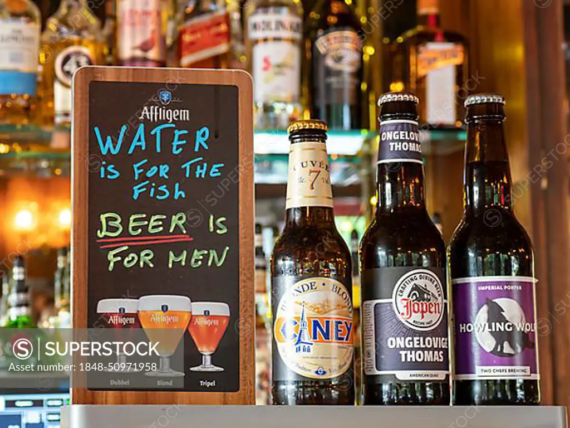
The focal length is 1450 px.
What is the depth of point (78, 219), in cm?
108.1
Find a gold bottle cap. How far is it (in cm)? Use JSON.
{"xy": [307, 125], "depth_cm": 113.4}
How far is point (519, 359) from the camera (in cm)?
108.5
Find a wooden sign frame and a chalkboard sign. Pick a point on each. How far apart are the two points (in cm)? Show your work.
Wooden sign frame: pixel (244, 227), depth ≈ 110.0 cm
Chalkboard sign: pixel (167, 227), depth ≈ 108.9 cm
Offset in the image plane ≈ 5.7 cm
Depth offset = 110.0 - 108.9 = 1.1 cm
Total distance = sqrt(offset in the image plane^2 + depth offset^2) = sqrt(5.7^2 + 1.1^2) = 5.8 cm
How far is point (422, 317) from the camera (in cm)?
107.5
